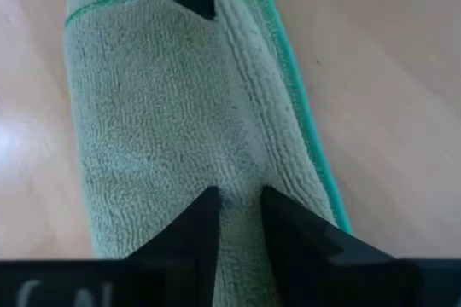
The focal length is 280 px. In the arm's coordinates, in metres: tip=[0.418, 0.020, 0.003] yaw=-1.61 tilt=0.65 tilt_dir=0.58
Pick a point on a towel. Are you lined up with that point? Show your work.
Towel: at (188, 124)
Spot straight below the gripper: (254, 200)
Offset right in the image ~ -0.032 m
Offset up in the image ~ 0.037 m
Image right, in the arm's axes = (cos(yaw), sin(yaw)) = (cos(-1.61), sin(-1.61)) = (-0.039, -0.999)
Image up, in the arm's axes = (-sin(yaw), cos(yaw)) = (0.999, -0.039)
Move = offset right * image right + offset up * image up = -0.032 * (-0.039, -0.999) + 0.037 * (0.999, -0.039) = (0.038, 0.031) m
New position = tip + move = (0.418, 0.020) + (0.038, 0.031) = (0.456, 0.051) m
Length of the move = sqrt(0.038**2 + 0.031**2) = 0.049 m
Lined up (within 0.02 m)? 0.049 >= 0.02, so no
